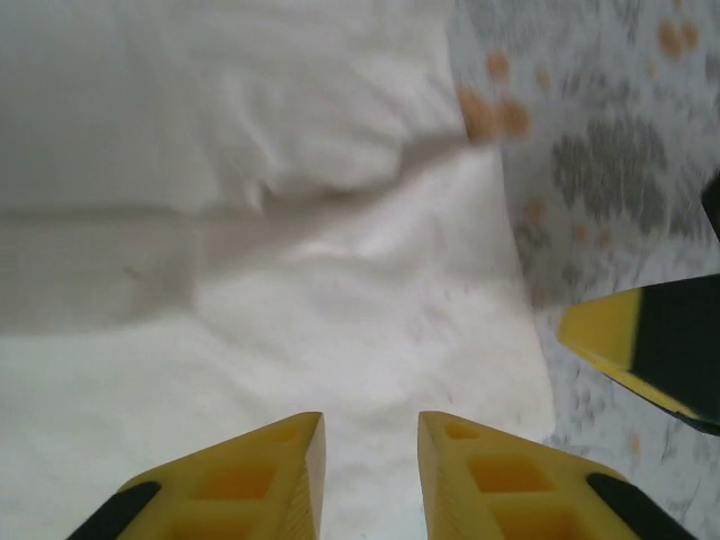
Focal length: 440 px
How far does the camera sit from the surface at (226, 273)? (in metres) Leave out the unit.
Answer:
0.208
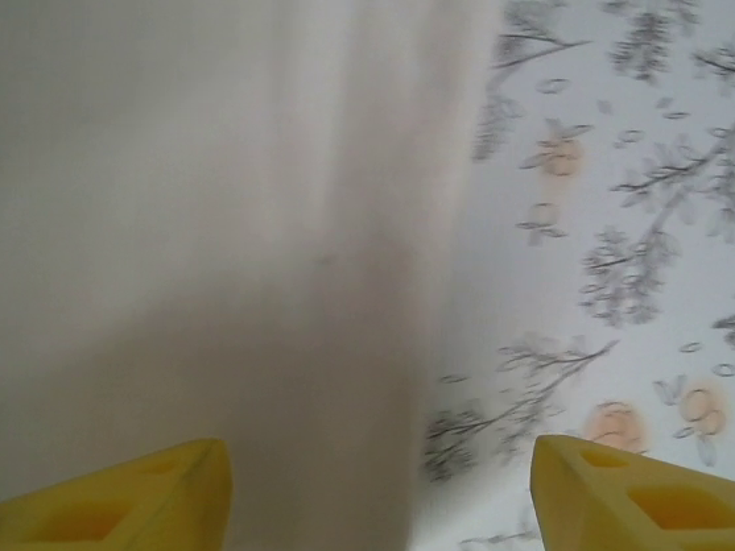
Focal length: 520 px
How far does the camera sit from the surface at (86, 479)? (in metres) Leave out the unit.
Answer:
0.075
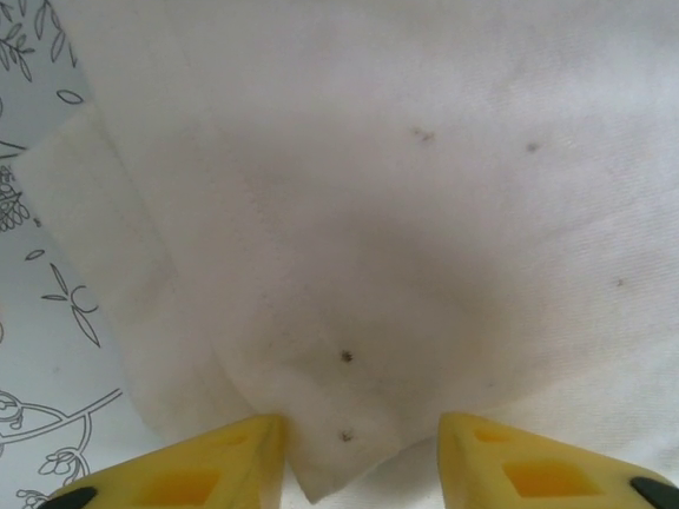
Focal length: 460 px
How far does the camera sit from the surface at (37, 503)? (in metres) Leave out the unit.
Answer:
0.118
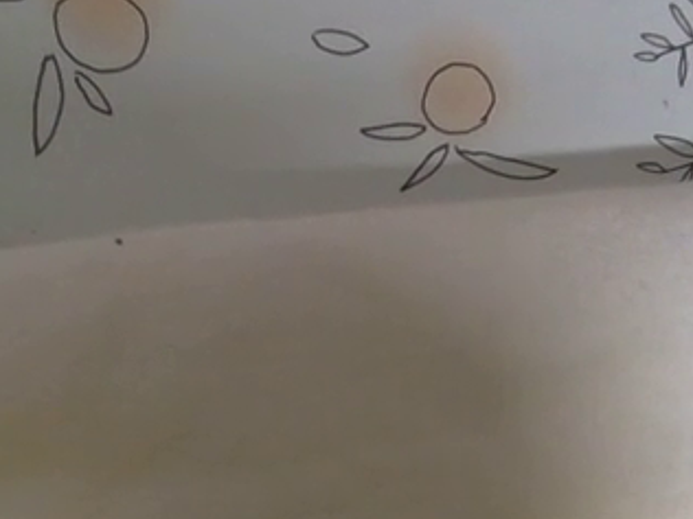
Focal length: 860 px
How far does the camera sit from the surface at (154, 38)? (in metres) Leave out the unit.
Answer:
0.092
